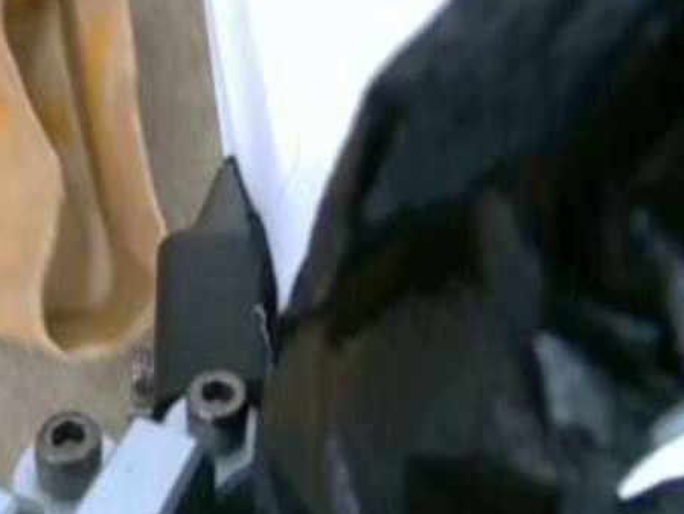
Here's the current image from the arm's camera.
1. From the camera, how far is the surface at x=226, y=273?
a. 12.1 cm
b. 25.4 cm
a. 12.1 cm
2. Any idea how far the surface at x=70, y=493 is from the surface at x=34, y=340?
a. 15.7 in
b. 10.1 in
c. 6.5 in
b. 10.1 in
